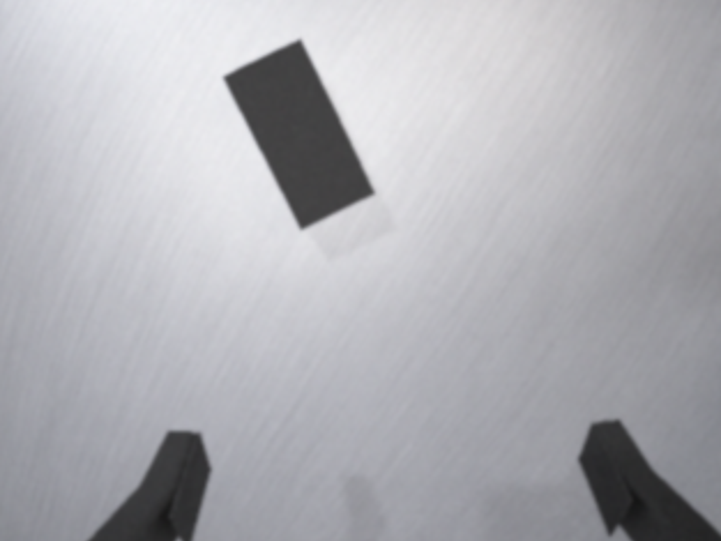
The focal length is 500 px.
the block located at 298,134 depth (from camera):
199 millimeters.
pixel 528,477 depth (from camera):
314 millimeters.
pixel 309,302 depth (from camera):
252 millimeters.
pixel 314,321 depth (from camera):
255 millimeters.
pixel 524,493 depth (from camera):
319 millimeters.
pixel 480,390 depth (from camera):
285 millimeters.
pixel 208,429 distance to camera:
262 millimeters.
